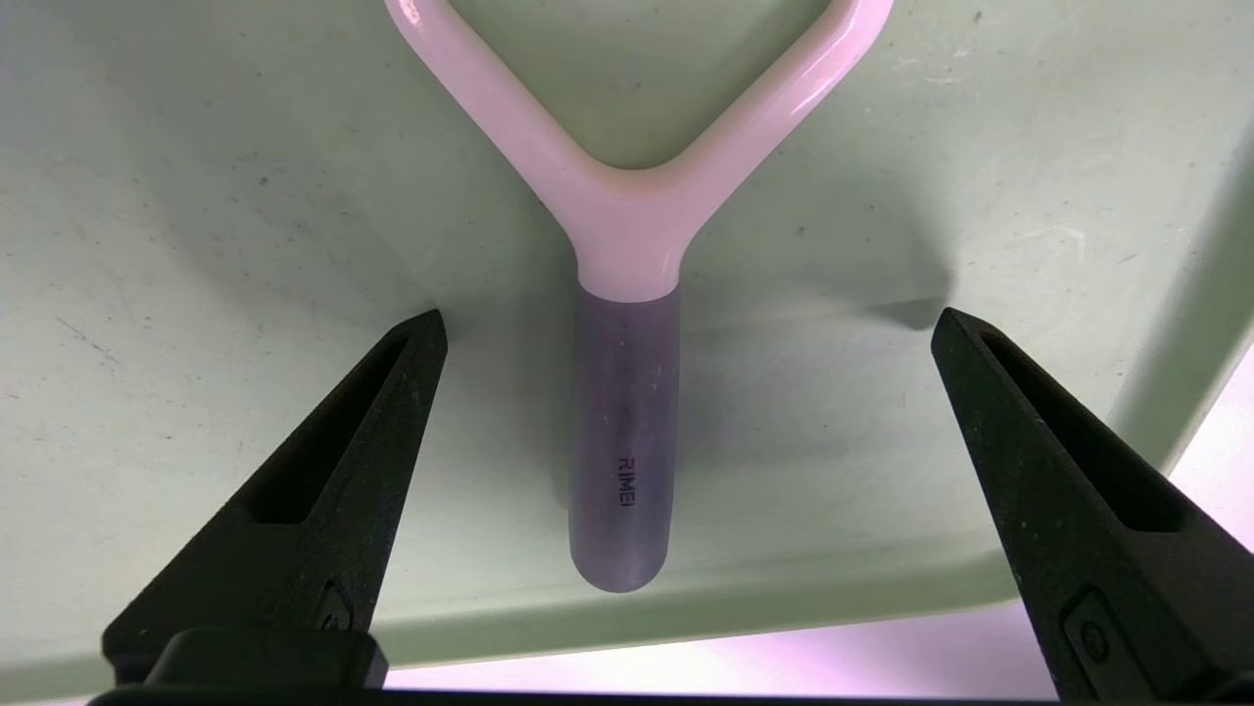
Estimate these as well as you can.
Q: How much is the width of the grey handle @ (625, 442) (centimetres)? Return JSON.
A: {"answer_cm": 2.0}
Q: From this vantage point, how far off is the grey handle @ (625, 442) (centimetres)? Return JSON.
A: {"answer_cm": 12.0}
